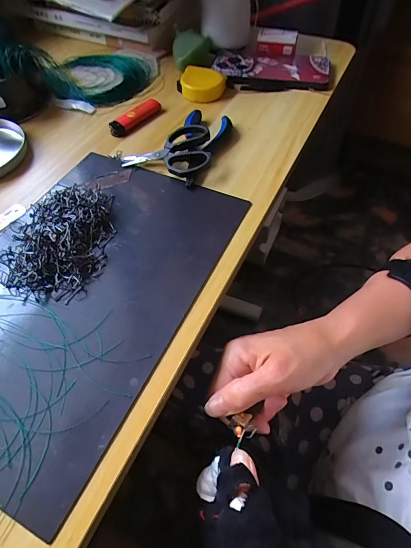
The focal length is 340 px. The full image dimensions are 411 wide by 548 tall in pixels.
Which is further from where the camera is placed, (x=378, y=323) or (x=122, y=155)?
(x=122, y=155)

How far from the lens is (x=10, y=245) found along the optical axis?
1.002 ft

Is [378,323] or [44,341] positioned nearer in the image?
[44,341]

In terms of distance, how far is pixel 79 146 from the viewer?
0.40m

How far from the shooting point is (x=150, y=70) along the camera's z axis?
1.638 ft

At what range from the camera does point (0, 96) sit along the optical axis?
1.341 ft

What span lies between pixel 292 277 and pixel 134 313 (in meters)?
1.09

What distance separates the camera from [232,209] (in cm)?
34.1

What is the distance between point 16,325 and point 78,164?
0.20m

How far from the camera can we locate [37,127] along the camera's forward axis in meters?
0.43

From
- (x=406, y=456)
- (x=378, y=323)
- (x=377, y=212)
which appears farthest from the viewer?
(x=377, y=212)

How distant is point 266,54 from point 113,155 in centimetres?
29.7

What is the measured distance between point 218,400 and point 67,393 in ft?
0.35

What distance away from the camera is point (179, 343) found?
257mm

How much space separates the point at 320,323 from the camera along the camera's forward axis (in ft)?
0.92

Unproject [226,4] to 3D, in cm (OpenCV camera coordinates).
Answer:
(2.7, -36.2, 45.3)

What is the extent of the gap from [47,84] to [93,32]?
0.486 feet

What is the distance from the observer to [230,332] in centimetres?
118.0

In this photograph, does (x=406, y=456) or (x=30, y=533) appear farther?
(x=406, y=456)

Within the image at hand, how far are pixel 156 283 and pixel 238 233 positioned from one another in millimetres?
91

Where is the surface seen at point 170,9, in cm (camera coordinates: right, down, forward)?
(-5.1, -38.8, 49.5)

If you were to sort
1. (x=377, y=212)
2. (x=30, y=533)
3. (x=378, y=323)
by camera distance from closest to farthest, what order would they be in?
(x=30, y=533), (x=378, y=323), (x=377, y=212)

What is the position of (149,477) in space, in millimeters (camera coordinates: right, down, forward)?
(-156, 567, 941)
